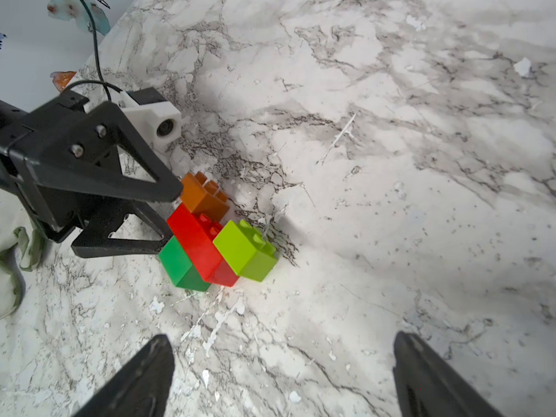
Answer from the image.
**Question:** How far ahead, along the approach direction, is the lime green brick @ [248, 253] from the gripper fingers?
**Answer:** approx. 75 millimetres

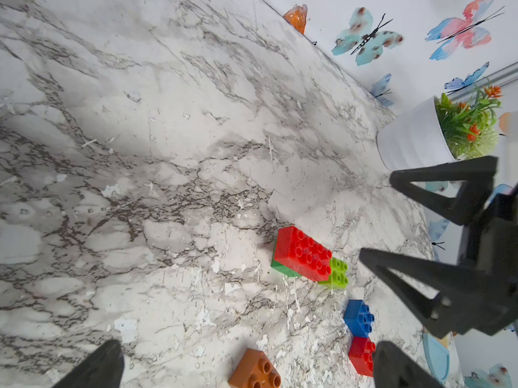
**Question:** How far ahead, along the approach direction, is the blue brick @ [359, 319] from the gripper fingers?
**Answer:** approx. 169 millimetres

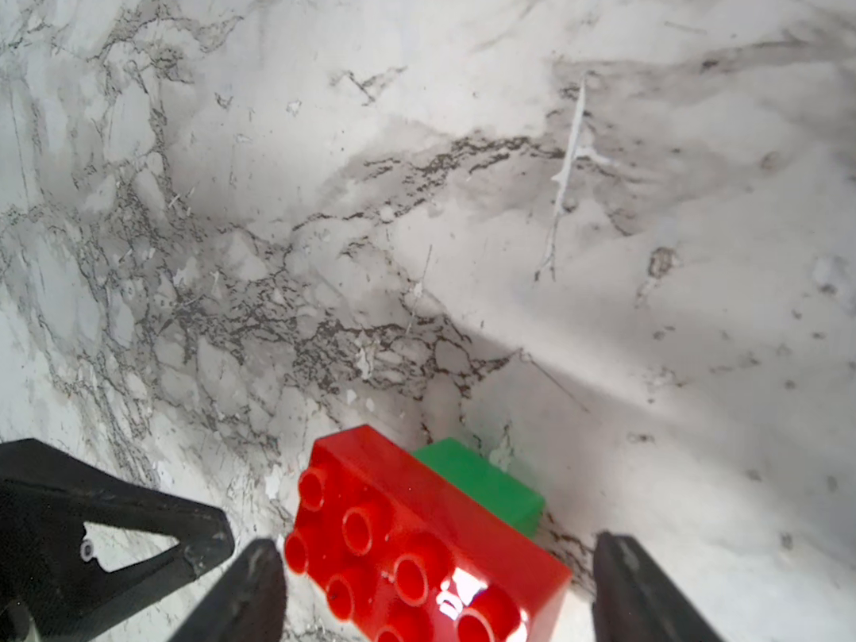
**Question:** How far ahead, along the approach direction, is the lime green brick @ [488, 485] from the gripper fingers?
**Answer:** approx. 36 millimetres

